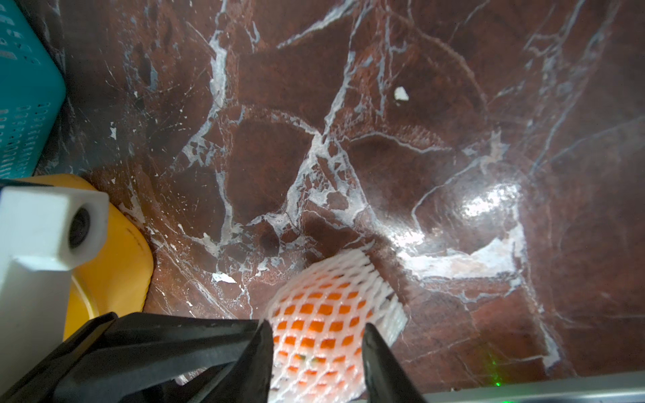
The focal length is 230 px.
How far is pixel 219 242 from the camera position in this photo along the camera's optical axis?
20.1 cm

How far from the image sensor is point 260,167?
160 mm

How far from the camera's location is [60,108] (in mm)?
222

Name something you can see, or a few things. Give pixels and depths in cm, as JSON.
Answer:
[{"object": "netted orange", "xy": [314, 311], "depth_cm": 12.6}]

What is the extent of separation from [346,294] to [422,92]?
0.108 metres

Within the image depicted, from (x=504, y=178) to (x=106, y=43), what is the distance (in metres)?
0.281

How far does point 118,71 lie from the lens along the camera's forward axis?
0.179 meters

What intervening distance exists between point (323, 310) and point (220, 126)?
0.133 m

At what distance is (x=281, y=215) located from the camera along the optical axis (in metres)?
0.167

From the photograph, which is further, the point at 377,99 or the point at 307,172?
the point at 307,172

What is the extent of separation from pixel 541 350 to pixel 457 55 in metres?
0.158

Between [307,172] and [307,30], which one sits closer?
[307,30]

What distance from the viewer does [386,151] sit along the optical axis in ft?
0.414

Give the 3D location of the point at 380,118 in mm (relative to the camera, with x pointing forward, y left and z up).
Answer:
(122, -35, 42)

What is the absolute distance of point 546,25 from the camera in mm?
90

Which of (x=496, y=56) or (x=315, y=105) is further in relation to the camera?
(x=315, y=105)

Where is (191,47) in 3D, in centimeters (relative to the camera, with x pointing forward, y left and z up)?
(14.9, 8.1, 9.5)

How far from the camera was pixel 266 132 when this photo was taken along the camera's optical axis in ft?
0.490
